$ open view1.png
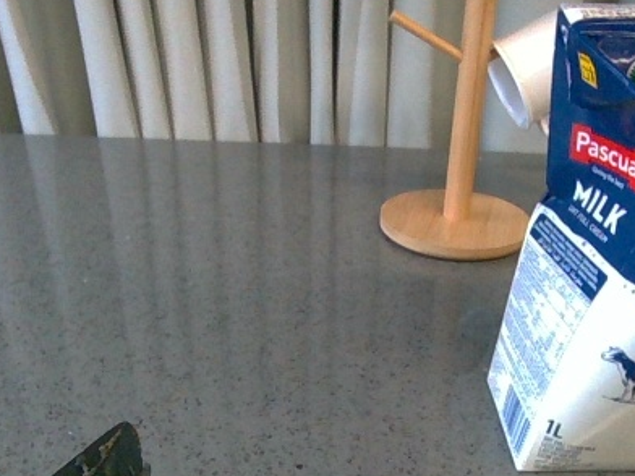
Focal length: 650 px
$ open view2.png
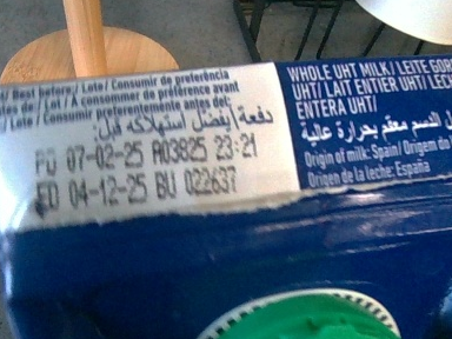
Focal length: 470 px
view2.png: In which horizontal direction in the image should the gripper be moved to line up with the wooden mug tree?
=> left
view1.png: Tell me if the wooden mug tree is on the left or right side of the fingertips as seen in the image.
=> right
